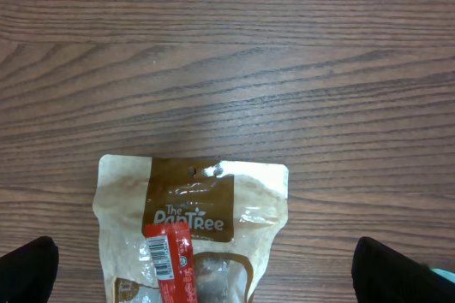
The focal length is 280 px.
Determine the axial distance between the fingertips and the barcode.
Approximately 3.3 in.

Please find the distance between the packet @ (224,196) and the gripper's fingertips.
Approximately 5.1 in.

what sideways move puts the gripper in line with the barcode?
1.2 in to the left.

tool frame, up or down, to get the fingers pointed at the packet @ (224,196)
Down.

